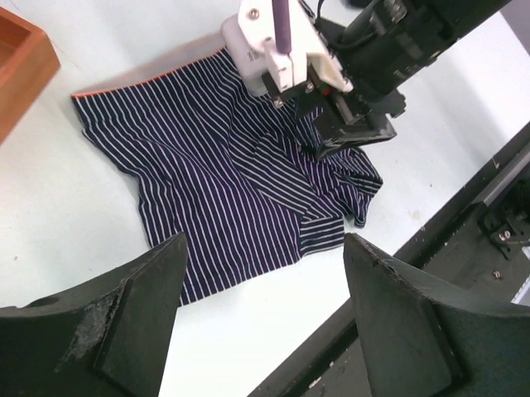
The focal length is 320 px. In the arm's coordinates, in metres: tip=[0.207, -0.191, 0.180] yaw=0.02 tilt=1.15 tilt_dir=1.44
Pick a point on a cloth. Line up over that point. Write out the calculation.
Cloth: at (225, 169)
Going straight down, the gripper lands at: (208, 261)
Gap right in the picture ≈ 0.013 m
Gap up in the picture ≈ 0.091 m
Picture right, in the arm's axes = (cos(yaw), sin(yaw)) = (cos(0.02), sin(0.02)) = (1.000, 0.020)
Picture up, in the arm's axes = (-sin(yaw), cos(yaw)) = (-0.020, 1.000)
Move = gap right × picture right + gap up × picture up = 0.013 × (1.000, 0.020) + 0.091 × (-0.020, 1.000) = (0.011, 0.091) m
Goal = tip + move = (0.207, -0.191) + (0.011, 0.091) = (0.218, -0.100) m
Length of the move = √(0.011² + 0.091²) = 0.092 m
Lined up before the move (within 0.02 m)? 0.092 ≥ 0.02, so no
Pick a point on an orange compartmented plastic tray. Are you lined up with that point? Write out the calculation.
Orange compartmented plastic tray: at (28, 57)
Going straight down, the gripper lands at: (208, 261)
Gap right in the picture ≈ -0.156 m
Gap up in the picture ≈ 0.156 m
Picture right, in the arm's axes = (cos(yaw), sin(yaw)) = (cos(0.02), sin(0.02)) = (1.000, 0.020)
Picture up, in the arm's axes = (-sin(yaw), cos(yaw)) = (-0.020, 1.000)
Move = gap right × picture right + gap up × picture up = -0.156 × (1.000, 0.020) + 0.156 × (-0.020, 1.000) = (-0.159, 0.153) m
Goal = tip + move = (0.207, -0.191) + (-0.159, 0.153) = (0.048, -0.038) m
Length of the move = √((-0.159)² + 0.153²) = 0.221 m
Lined up (within 0.02 m)? 0.221 ≥ 0.02, so no
